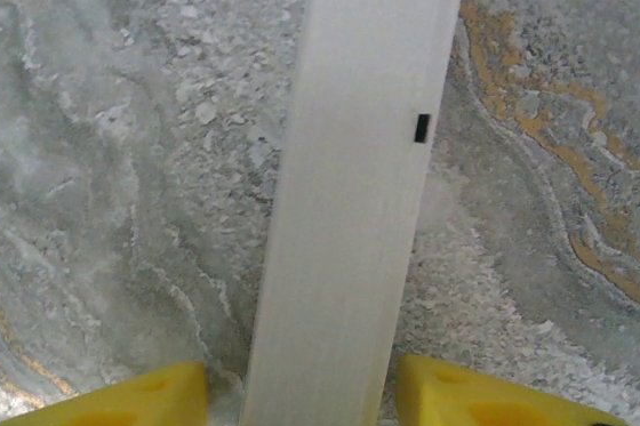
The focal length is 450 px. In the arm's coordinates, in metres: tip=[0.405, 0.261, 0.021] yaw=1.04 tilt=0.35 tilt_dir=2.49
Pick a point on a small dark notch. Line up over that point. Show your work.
Small dark notch: at (423, 121)
Where the gripper would land: (301, 379)
Error right in the picture ≈ 0.019 m
Error up in the picture ≈ 0.051 m
Picture right, in the arm's axes = (cos(yaw), sin(yaw)) = (cos(1.04), sin(1.04)) = (0.506, 0.862)
Picture up, in the arm's axes = (-sin(yaw), cos(yaw)) = (-0.862, 0.506)
Move = error right × picture right + error up × picture up = 0.019 × (0.506, 0.862) + 0.051 × (-0.862, 0.506) = (-0.034, 0.042) m
New position = tip + move = (0.405, 0.261) + (-0.034, 0.042) = (0.371, 0.303) m
Length of the move = √((-0.034)² + 0.042²) = 0.054 m
Lined up already (within 0.02 m)? 0.054 ≥ 0.02, so no
